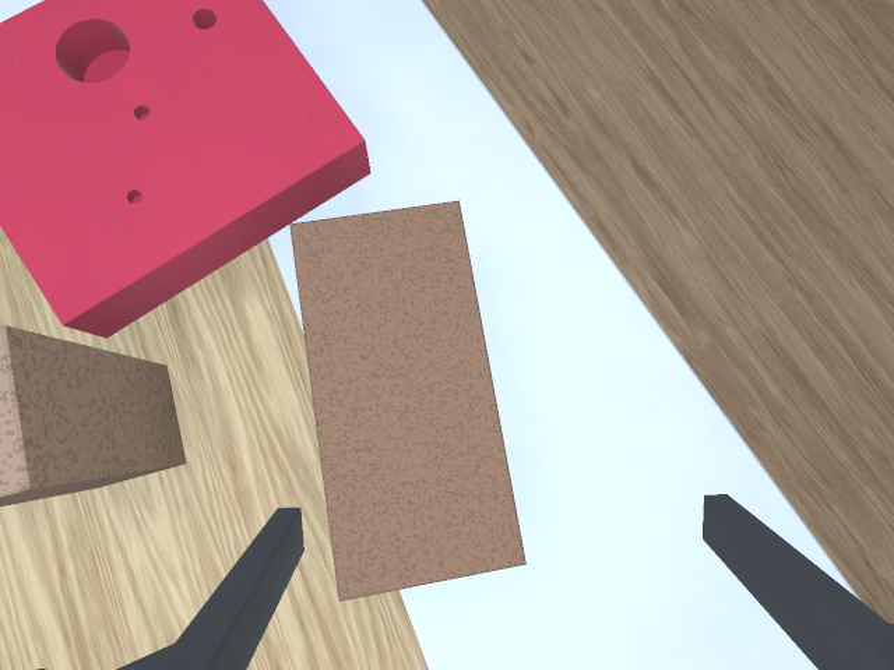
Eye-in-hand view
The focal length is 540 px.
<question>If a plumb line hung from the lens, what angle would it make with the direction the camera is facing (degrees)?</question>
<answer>10</answer>
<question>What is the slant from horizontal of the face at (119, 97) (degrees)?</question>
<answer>0</answer>
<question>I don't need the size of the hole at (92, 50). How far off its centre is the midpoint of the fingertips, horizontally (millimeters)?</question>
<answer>245</answer>
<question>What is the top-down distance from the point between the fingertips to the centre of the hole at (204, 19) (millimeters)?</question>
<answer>233</answer>
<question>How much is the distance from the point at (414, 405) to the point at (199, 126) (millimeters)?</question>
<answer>154</answer>
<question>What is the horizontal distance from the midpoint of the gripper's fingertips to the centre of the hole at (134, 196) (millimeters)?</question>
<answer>181</answer>
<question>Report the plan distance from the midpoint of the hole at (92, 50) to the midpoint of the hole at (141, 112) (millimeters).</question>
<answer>37</answer>
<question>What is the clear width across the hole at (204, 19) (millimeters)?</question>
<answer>10</answer>
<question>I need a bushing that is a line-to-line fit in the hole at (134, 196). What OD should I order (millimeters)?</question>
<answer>6</answer>
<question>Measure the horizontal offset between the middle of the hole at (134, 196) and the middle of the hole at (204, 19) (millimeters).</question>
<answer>88</answer>
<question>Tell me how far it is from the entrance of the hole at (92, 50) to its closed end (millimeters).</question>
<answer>20</answer>
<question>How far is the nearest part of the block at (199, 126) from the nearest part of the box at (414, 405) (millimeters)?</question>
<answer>22</answer>
